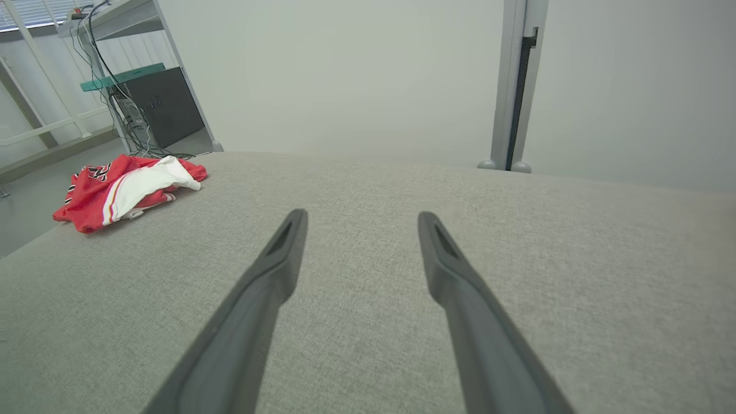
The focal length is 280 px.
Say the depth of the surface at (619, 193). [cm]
27.9 centimeters

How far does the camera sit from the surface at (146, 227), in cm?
33.9 centimeters

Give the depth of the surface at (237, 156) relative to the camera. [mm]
548 millimeters

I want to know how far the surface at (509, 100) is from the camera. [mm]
543 millimeters

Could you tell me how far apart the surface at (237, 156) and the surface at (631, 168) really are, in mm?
747 millimeters

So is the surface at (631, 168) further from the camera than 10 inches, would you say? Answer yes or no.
Yes

